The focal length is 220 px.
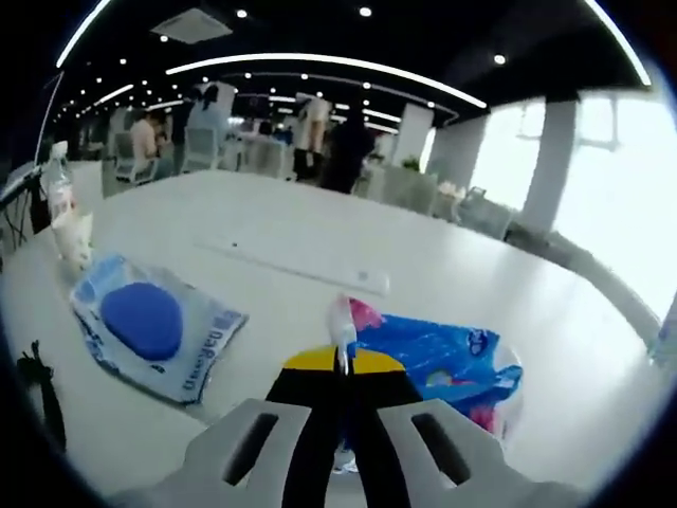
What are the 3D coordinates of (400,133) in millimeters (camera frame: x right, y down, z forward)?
(1384, -2779, 4765)

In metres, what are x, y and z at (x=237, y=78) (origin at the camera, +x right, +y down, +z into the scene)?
(-2.565, -4.164, 3.839)

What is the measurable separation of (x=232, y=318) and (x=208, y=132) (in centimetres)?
235.0

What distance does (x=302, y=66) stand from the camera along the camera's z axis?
11.631 ft

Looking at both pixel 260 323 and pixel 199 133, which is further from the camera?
pixel 199 133

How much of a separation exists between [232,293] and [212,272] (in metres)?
0.050

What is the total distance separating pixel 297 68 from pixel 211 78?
228.7cm

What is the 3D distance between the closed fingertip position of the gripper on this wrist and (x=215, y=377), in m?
0.116

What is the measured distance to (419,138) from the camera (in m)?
4.745

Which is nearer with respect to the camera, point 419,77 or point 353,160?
point 353,160

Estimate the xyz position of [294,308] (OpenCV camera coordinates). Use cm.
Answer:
(-5.1, 6.2, 22.8)

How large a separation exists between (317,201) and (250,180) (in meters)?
0.303

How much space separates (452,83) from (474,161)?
159.2 cm

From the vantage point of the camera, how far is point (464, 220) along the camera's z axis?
7.030 ft

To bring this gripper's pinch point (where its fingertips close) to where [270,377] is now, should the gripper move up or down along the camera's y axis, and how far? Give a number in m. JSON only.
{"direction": "down", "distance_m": 0.044}

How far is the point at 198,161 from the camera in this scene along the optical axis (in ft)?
6.053

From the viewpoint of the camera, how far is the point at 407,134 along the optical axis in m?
4.753

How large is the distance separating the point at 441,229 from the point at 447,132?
5.653 metres

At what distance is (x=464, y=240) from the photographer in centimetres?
66.2

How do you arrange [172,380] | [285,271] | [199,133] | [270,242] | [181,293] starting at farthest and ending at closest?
1. [199,133]
2. [270,242]
3. [285,271]
4. [181,293]
5. [172,380]

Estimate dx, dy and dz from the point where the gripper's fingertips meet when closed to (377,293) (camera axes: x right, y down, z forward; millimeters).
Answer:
(34, 2, 159)

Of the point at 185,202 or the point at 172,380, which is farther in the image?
the point at 185,202

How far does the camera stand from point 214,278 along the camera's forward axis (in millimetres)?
234

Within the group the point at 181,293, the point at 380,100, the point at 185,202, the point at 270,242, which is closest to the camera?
the point at 181,293

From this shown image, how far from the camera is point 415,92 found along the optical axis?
385.2cm

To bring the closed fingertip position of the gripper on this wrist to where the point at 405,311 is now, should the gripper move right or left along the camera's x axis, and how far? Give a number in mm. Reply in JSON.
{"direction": "right", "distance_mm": 67}

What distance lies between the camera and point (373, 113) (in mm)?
4837
